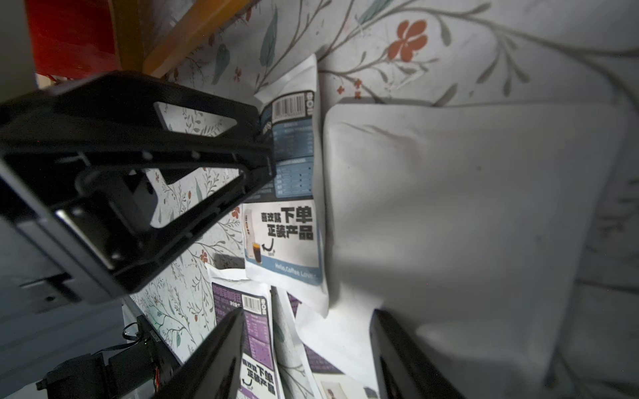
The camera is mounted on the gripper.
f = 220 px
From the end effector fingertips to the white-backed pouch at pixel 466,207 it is 7.6 centimeters.
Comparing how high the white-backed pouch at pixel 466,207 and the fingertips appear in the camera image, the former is higher.
